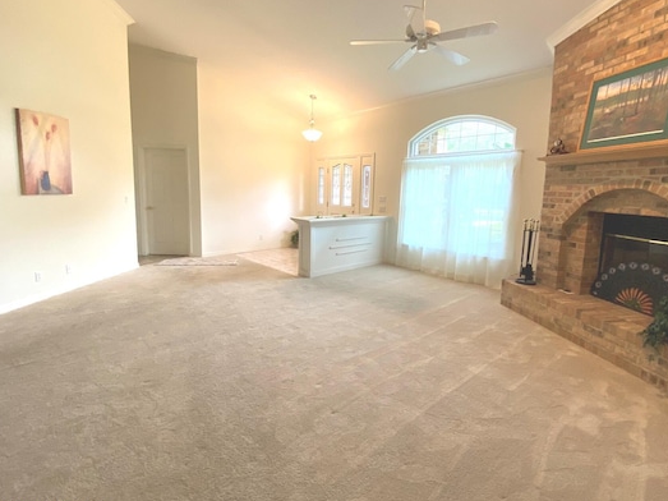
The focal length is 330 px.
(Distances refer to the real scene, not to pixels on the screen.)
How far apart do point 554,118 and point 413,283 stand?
2792 mm

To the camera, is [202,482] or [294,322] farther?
[294,322]

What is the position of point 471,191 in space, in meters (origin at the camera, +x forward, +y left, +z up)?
(4.83, -2.10, 0.91)

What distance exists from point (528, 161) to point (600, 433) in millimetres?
3432

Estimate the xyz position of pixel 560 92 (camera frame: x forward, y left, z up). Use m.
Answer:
(3.38, -2.50, 1.74)

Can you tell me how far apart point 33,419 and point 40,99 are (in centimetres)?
351

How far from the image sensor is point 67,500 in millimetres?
1572

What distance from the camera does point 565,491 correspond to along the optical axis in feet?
4.97

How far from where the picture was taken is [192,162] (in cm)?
631

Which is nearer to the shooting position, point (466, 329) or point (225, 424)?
point (225, 424)

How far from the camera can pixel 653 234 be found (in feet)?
9.19

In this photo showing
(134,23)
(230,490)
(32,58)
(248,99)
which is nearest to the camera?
(230,490)

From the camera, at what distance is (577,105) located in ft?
10.4

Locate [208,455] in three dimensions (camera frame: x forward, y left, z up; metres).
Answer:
(1.79, 0.62, -1.02)

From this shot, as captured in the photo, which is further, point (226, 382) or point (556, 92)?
point (556, 92)

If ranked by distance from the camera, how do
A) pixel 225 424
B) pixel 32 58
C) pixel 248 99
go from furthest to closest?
pixel 248 99 → pixel 32 58 → pixel 225 424

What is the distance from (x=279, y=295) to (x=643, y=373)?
361 cm

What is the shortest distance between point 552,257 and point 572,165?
100cm

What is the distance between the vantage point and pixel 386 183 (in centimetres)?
623

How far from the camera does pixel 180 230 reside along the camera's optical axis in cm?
671

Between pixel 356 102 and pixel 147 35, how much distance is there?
359 centimetres

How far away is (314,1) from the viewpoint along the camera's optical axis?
3.69 metres

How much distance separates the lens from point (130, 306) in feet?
13.0
